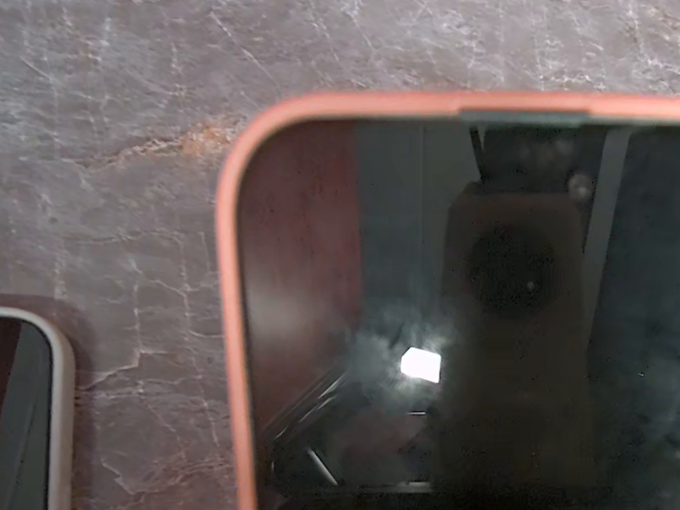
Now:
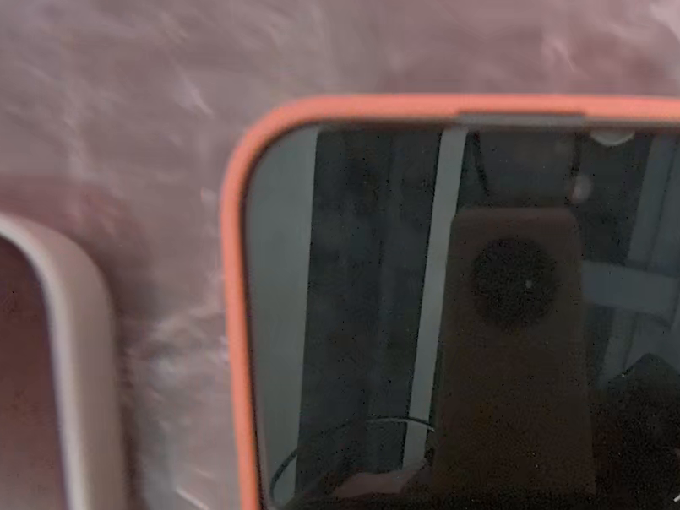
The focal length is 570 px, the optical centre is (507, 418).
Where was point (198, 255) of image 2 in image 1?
[128, 338]
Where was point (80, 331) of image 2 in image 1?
[65, 369]
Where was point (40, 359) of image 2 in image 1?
[36, 384]
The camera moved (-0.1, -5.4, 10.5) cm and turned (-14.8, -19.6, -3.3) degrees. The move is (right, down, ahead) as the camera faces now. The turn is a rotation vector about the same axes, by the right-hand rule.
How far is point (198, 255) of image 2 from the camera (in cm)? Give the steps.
Same point in image 1: (128, 338)
Lens distortion: small, but non-square pixels can throw off triangulation
Depth ~ 9.4 cm
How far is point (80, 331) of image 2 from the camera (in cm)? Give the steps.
Same point in image 1: (65, 369)
Lens distortion: small
Without the rotation = (65, 369) rotated by (14.8, 19.6, 3.3) degrees = (312, 217)
Disparity in x = 312 - 80 = 232 px
Pixels from centre = 312 - 507 = -195 px
Depth = (focal length * move right - pixels from centre * move ahead) / disparity = (570 * (-0.1) - (-195) * 10.5) / 232 = (-57 - (-2047.5)) / 232 = 1990.5 / 232 = 8.6 cm
